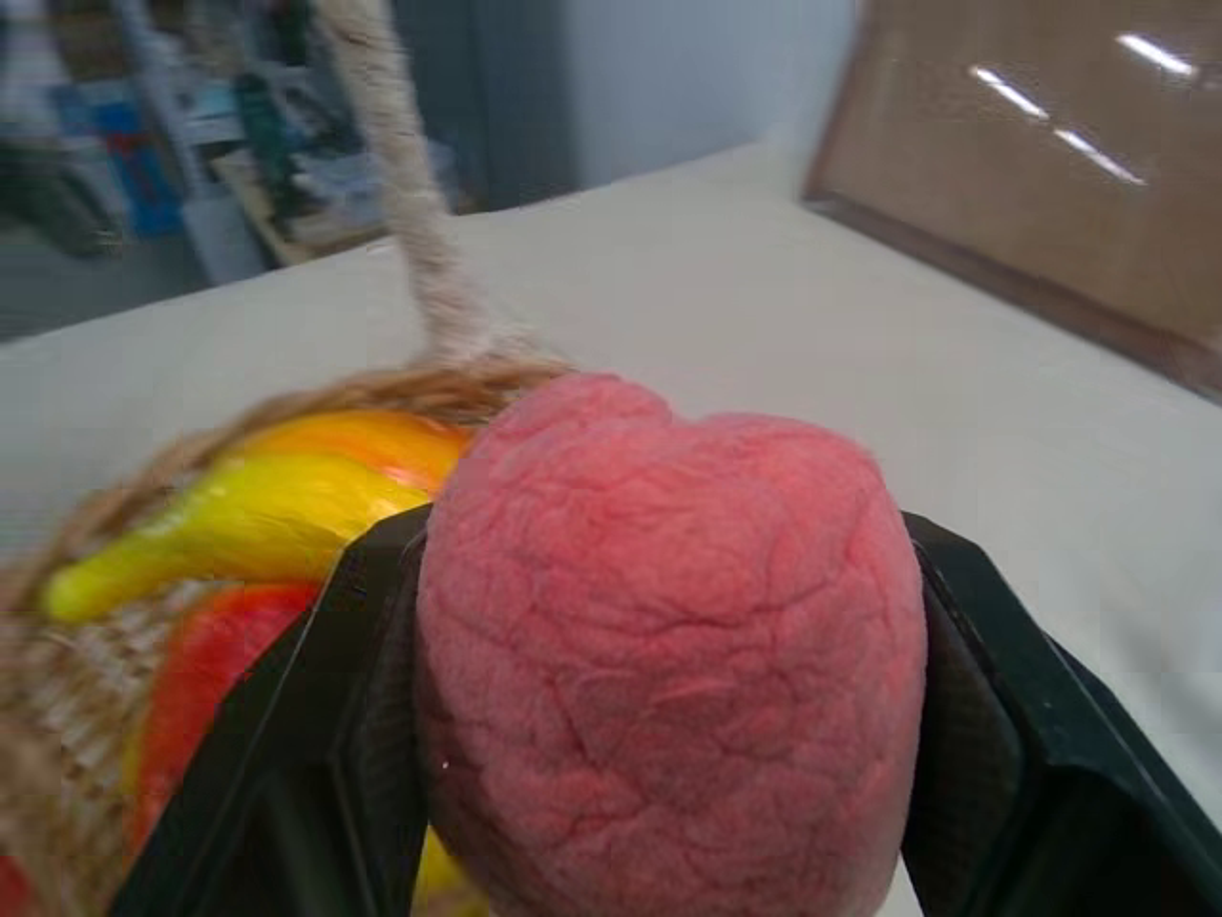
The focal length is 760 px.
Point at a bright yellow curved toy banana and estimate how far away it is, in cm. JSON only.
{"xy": [273, 516], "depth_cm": 17.4}
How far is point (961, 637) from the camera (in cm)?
6.6
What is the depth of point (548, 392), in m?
0.083
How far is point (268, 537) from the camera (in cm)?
17.4
